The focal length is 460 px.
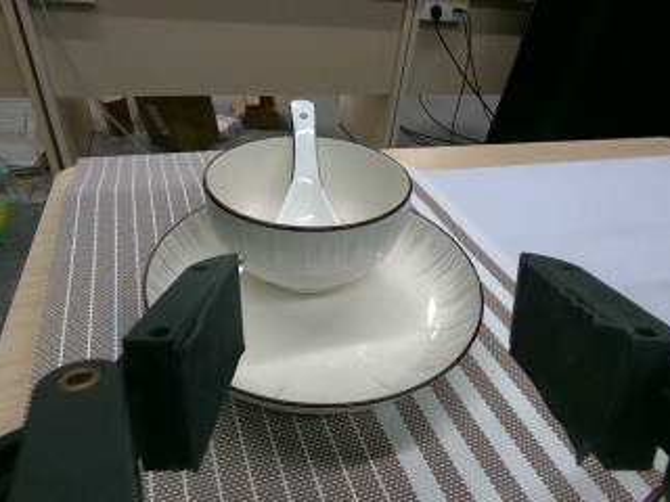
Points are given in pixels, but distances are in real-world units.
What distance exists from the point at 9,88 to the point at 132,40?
390 mm

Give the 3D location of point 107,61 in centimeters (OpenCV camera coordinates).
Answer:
(-70.0, -58.5, 140.0)

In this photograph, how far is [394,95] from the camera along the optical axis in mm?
1763

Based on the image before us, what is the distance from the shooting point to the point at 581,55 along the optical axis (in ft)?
4.542

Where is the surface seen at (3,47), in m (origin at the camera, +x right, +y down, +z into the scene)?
(-0.937, -0.577, 1.282)

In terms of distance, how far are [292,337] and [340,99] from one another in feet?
7.285

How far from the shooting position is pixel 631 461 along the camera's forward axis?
0.229 feet

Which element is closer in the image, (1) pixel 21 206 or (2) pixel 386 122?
(1) pixel 21 206

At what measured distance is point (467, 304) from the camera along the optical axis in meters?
0.245

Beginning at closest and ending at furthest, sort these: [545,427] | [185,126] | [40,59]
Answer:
1. [545,427]
2. [40,59]
3. [185,126]

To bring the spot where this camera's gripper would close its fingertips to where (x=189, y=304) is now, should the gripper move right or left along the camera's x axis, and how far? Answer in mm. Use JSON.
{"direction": "left", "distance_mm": 35}

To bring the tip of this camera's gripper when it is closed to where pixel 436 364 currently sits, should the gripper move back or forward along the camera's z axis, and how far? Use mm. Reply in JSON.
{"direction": "forward", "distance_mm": 102}

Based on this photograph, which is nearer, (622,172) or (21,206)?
(622,172)

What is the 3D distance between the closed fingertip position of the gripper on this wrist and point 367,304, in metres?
0.157

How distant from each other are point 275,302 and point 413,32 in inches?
63.22

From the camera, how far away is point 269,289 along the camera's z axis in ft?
0.887

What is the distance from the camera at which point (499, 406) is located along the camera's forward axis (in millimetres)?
227

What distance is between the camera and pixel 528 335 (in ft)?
0.306

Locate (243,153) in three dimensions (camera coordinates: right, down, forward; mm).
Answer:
(-56, -60, 278)

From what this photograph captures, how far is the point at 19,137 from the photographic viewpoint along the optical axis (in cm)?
172.2

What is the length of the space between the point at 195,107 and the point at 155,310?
6.233 feet

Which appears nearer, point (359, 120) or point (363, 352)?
point (363, 352)

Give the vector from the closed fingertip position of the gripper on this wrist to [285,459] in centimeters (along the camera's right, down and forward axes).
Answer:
(-3.2, 8.3, 8.3)

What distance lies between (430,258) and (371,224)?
85mm

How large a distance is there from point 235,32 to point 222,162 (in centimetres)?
138.3

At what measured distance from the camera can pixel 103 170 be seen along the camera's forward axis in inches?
16.42

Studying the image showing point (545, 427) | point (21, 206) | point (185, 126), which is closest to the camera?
point (545, 427)
